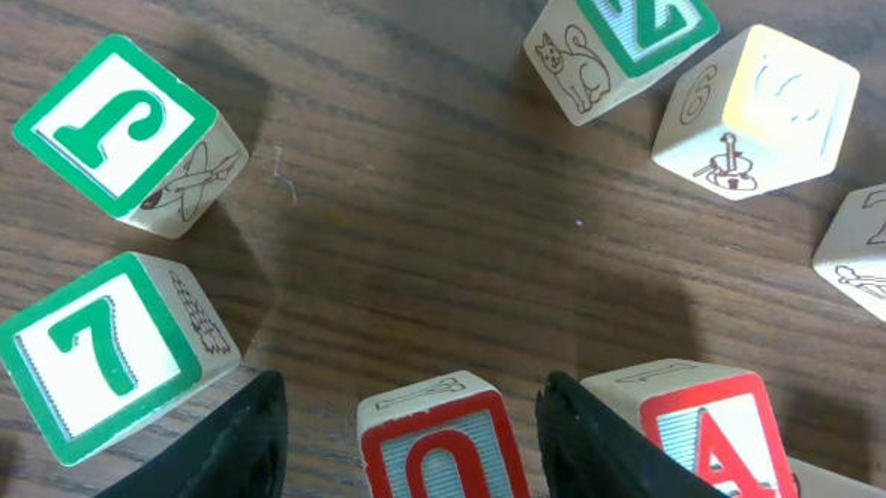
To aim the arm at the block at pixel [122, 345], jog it 5.4 cm to the left and 1.2 cm up.
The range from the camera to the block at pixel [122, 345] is 9.2 cm.
